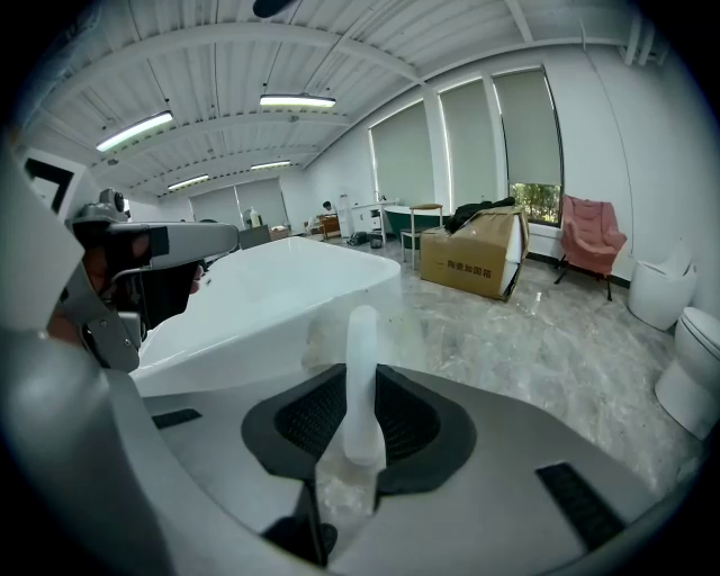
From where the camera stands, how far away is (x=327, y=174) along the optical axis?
4.75 metres

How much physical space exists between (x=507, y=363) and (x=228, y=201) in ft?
23.24

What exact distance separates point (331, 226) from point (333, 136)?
2.46m

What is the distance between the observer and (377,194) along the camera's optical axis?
354.3cm

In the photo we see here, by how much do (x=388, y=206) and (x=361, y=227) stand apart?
2.689 feet

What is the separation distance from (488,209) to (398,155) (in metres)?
2.61

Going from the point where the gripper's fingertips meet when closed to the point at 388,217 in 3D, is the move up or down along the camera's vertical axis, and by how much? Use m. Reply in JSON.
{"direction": "up", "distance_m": 1.070}

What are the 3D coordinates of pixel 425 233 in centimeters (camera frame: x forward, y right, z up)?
(141.2, 55.7, 42.2)

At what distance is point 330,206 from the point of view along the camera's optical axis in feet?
16.20

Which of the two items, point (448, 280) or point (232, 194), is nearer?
point (448, 280)

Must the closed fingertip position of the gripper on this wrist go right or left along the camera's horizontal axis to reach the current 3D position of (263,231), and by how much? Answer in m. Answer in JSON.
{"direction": "left", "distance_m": 1.459}

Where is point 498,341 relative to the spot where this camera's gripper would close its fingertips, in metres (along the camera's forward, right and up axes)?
(0.650, 0.757, -0.278)

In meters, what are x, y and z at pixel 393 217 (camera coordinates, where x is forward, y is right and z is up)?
(2.511, 0.477, 0.986)

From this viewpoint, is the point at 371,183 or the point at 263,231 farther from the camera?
the point at 371,183

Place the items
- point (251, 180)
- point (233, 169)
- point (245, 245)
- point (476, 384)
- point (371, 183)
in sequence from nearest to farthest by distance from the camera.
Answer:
1. point (476, 384)
2. point (245, 245)
3. point (371, 183)
4. point (233, 169)
5. point (251, 180)

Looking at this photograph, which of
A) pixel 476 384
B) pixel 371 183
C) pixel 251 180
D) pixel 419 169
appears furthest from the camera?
pixel 251 180

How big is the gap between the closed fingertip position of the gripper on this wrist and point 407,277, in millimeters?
1636

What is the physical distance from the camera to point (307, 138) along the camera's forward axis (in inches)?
144.50

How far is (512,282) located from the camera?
0.97 m

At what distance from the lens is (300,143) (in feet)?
12.74

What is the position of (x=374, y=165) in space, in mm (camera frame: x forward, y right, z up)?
(3311, 257, 2539)

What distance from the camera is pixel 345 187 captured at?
427.6 cm

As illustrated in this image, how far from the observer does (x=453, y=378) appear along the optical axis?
642mm

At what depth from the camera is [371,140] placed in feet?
10.11

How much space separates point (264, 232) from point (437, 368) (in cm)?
264.8

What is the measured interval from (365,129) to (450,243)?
3.63 m

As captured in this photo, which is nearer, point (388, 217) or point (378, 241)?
point (388, 217)
